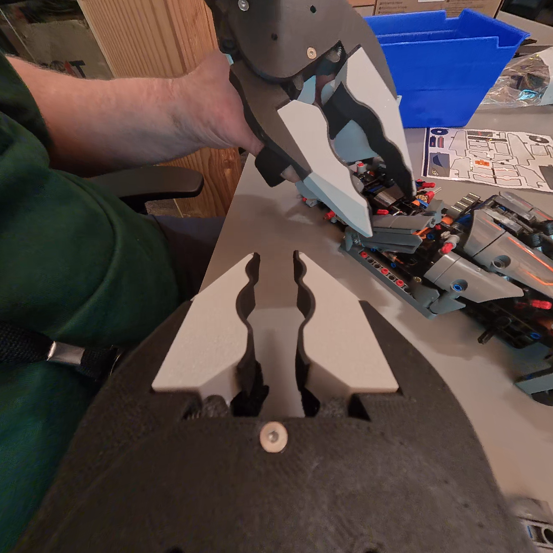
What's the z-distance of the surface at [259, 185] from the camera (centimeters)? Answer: Along the camera's viewing axis, the surface at [259, 185] is 31.2 cm out.
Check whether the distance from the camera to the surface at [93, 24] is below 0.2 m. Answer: No
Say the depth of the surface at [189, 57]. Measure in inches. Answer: Seen from the camera, the surface at [189, 57] lies at a depth of 16.8 in.
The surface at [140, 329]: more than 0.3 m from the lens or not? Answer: No
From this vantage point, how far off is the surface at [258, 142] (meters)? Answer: In camera coordinates, the surface at [258, 142] has a depth of 0.172 m.
